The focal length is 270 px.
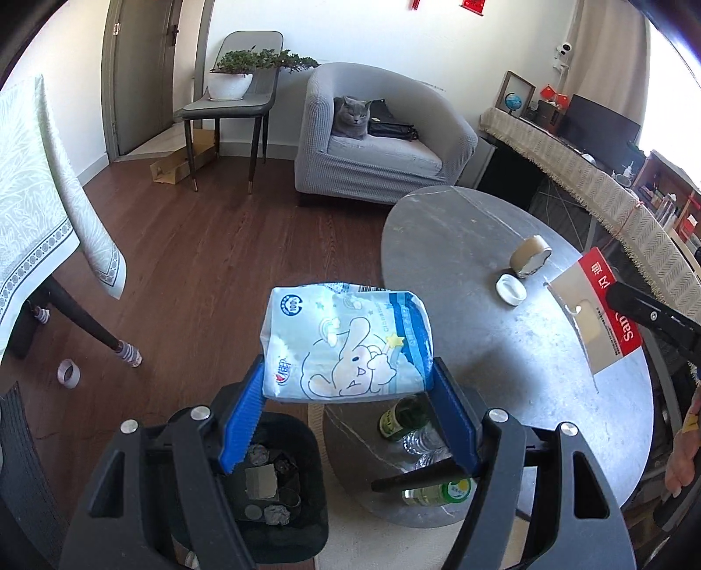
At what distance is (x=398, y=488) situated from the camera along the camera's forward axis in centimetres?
31.2

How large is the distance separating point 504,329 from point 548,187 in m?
1.750

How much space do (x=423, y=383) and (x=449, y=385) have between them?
0.013m

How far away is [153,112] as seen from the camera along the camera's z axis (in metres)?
1.458

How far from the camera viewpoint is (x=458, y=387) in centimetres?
8.9

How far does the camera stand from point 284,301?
0.406 feet

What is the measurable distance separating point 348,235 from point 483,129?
1.204 meters

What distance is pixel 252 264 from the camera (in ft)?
2.893

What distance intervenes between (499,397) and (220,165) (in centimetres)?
165.8

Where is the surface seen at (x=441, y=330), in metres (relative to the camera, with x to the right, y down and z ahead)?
(0.065, 0.028, 0.176)

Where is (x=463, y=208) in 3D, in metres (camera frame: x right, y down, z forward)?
(0.152, -0.107, 0.320)

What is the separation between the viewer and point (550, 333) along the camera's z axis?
201 mm

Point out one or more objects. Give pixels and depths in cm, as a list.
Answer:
- black trash bin (281,478): 46.6 cm

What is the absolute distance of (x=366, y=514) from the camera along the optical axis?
0.427 meters

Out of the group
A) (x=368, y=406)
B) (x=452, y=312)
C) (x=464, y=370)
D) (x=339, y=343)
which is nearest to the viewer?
(x=339, y=343)

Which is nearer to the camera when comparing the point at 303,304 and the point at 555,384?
the point at 303,304

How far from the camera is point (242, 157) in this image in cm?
143.8

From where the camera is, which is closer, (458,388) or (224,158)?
(458,388)
